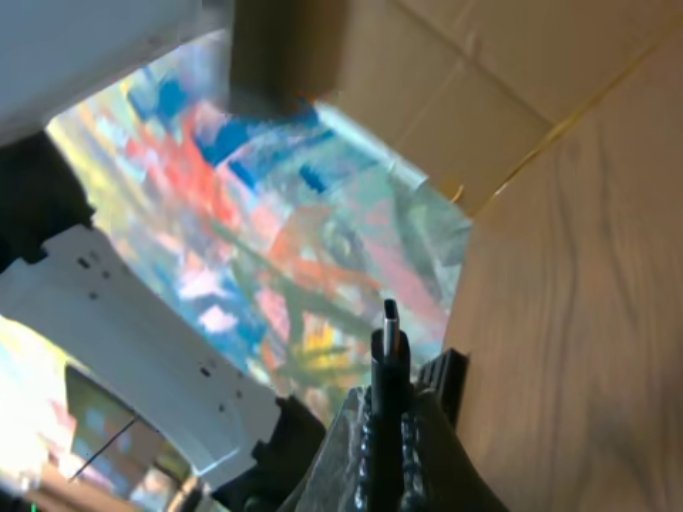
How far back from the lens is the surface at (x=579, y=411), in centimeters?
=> About 30.6 cm
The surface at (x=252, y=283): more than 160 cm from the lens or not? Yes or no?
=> No
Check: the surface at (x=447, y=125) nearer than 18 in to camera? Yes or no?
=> No
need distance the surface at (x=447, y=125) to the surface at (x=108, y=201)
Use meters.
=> About 0.932 m
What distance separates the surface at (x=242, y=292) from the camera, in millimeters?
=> About 1242 mm
